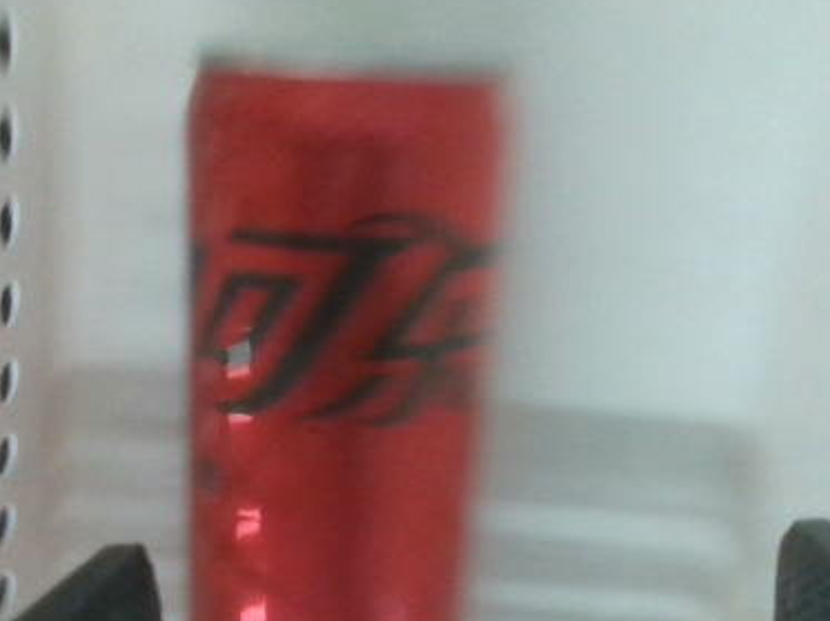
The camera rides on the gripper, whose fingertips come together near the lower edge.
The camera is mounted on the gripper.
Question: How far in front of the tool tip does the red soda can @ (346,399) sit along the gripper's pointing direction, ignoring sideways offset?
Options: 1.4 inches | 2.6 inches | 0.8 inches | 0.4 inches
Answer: 2.6 inches

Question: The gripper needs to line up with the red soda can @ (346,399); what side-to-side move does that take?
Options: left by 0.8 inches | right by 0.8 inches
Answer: left by 0.8 inches

